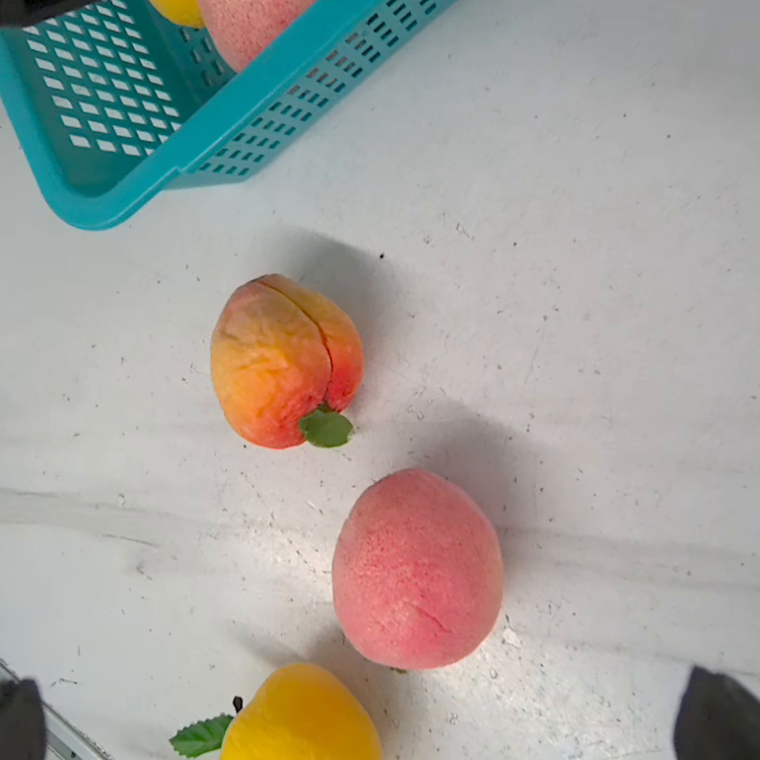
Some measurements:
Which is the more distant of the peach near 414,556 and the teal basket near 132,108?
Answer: the teal basket
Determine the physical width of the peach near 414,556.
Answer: around 6.8 centimetres
